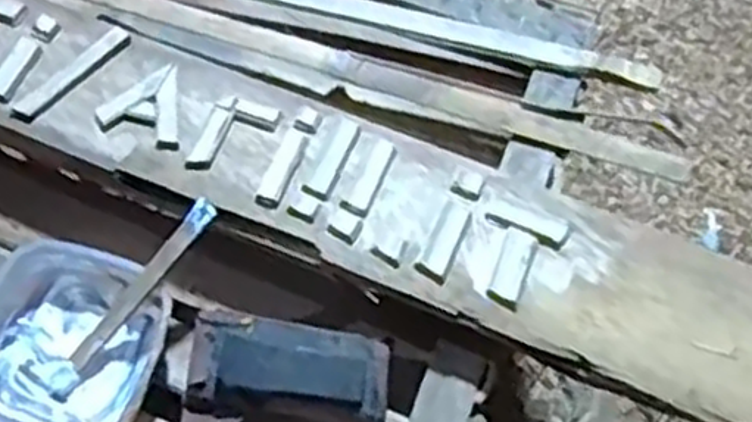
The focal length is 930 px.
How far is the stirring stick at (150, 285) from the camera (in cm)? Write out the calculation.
Endpoints: (211, 202), (74, 368)
Real span: about 11.1 cm
Span in the image = sqrt((211 - 74)^2 + (368 - 202)^2) = 215 px
Depth = focal length * real span / span in the image = 930 * 11.1 / 215 = 48.0 cm
